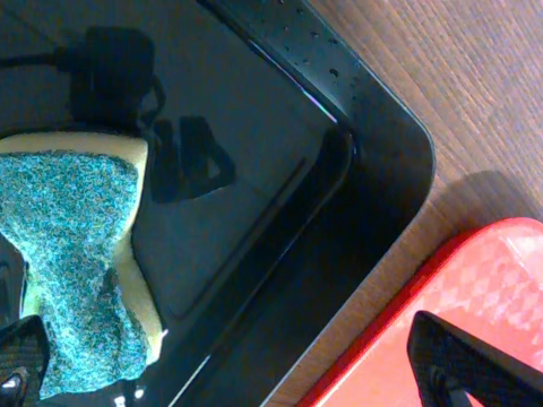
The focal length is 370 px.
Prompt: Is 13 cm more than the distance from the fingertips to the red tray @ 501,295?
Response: nope

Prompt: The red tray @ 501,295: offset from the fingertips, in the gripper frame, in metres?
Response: In the end effector's own frame, reaching the red tray @ 501,295 takes a move of 0.182 m to the right, 0.089 m down and 0.121 m forward.

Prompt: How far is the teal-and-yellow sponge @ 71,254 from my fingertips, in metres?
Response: The fingertips are 0.056 m from the teal-and-yellow sponge @ 71,254.

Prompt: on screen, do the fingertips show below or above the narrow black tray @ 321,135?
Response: The fingertips appear below the narrow black tray @ 321,135 in the image.

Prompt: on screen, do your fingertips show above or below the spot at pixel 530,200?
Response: The fingertips appear below the spot at pixel 530,200 in the picture.

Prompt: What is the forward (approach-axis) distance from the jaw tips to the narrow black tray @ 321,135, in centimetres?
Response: That'd be 8.8 cm.

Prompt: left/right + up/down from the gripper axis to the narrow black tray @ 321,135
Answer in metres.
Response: Aligning the claw with the narrow black tray @ 321,135 in the tool frame takes 0.041 m to the right and 0.028 m up.

